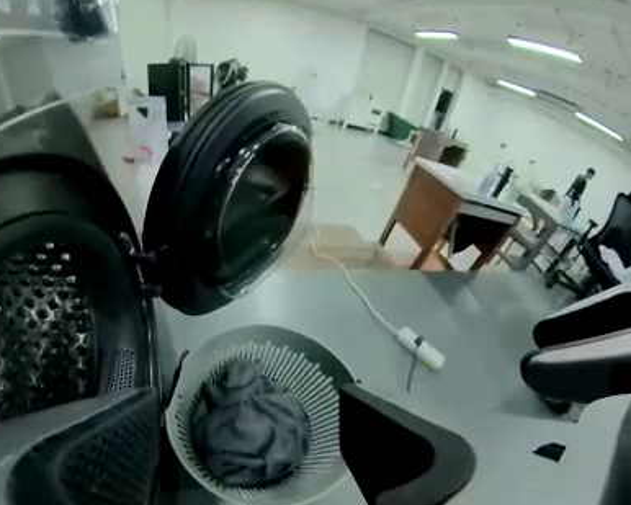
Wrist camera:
[request] The clothes at [247, 424] and the point at [345, 262]: how much farther off is the second one in mm? No need to be exact. Answer in a sentence.
[reply] The point at [345, 262] is farther by 949 mm.
[request] What is the depth value of the point at [311, 437] in mm? No need to be exact. Tell me briefly.
[reply] About 535 mm from the camera.
[request] So how far is the point at [211, 49] from the clothes at [247, 424] in mm? No need to be exact. Tell me briefly.
[reply] 5956 mm
[request] The point at [293, 66] vs the point at [303, 402]: is the first one nearer the camera? Answer yes or no.
[reply] no
[request] If I'm looking through this camera, how far away is the point at [211, 49] in mm? No need to be exact. Answer in a sentence.
[reply] The camera is 3927 mm from the point at [211, 49].
[request] How far does the point at [322, 314] lie from the point of view of this shot in mm? No need to be exact. Answer in a sentence.
[reply] The camera is 918 mm from the point at [322, 314].
[request] Along the viewing direction, how far away is the point at [234, 332] in mm? No need to be exact. Answer in a sentence.
[reply] I'd say 456 mm.
